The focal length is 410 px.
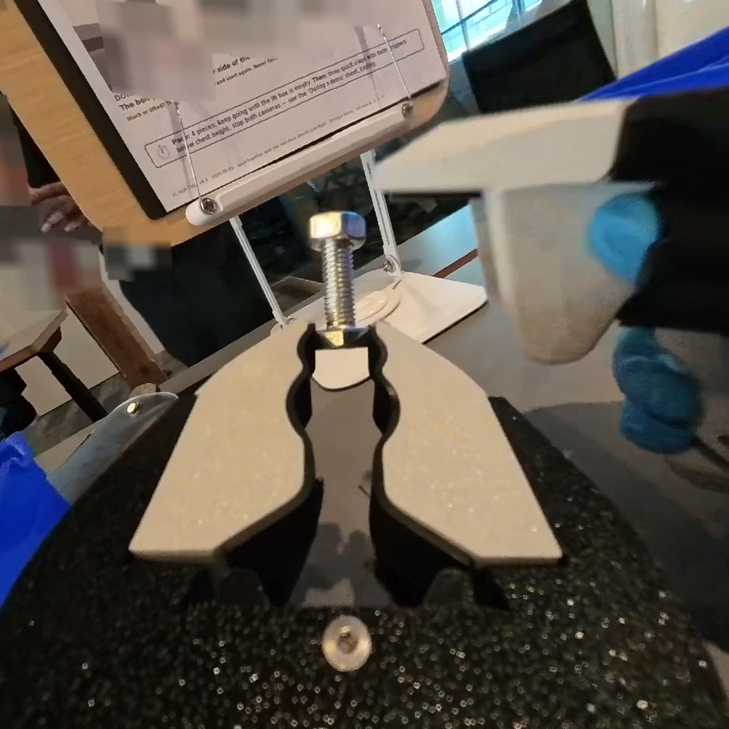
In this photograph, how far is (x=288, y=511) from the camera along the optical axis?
0.07 metres

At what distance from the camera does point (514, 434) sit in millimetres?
87

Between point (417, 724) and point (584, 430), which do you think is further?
point (584, 430)

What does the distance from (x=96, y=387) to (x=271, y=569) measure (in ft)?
13.38

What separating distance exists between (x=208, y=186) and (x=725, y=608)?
35.8 centimetres

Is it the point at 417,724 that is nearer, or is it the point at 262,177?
the point at 417,724

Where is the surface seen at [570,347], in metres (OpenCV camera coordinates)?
(0.054, -0.005, 0.112)

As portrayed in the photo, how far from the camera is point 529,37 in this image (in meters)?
1.40

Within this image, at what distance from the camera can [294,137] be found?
330 millimetres

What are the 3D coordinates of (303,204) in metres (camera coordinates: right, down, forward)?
(-0.567, -1.447, 3.674)

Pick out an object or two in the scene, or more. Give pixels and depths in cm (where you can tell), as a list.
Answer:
- worktop [516,358]
- nut [338,337]: 12.1 cm
- bolt [337,272]: 12.1 cm
- instruction board [222,39]

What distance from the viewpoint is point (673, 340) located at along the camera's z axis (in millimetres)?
127

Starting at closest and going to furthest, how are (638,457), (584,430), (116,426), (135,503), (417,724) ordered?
(417,724)
(135,503)
(638,457)
(584,430)
(116,426)

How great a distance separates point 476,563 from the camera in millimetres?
64

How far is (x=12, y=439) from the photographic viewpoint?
19.6 cm

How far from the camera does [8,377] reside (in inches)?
52.94

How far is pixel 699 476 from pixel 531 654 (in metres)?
0.12

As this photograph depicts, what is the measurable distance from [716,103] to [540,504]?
80 mm
